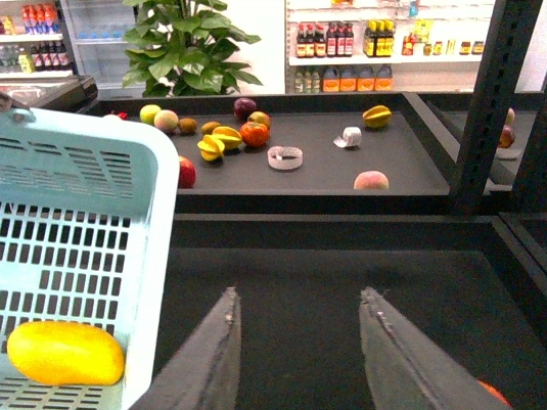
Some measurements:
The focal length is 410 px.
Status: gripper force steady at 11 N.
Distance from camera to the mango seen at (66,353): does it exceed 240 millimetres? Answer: yes
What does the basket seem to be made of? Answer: Pale plastic
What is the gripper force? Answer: The gripper force is 11 N.
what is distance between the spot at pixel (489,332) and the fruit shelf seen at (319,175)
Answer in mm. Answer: 565 millimetres
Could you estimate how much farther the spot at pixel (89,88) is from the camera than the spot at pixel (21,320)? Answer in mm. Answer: 1123 millimetres
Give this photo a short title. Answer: Gripper at a grocery display
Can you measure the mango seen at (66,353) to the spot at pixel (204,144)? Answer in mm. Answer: 848 millimetres
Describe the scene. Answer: A gripper's dark fingers reach over a mostly empty black shelf in what looks like a grocery shop. A pale slatted basket with a yellow item in it stands on the left, and assorted fruit is scattered on the shelf behind. Further back are a leafy plant and shelves of colourful bottles.
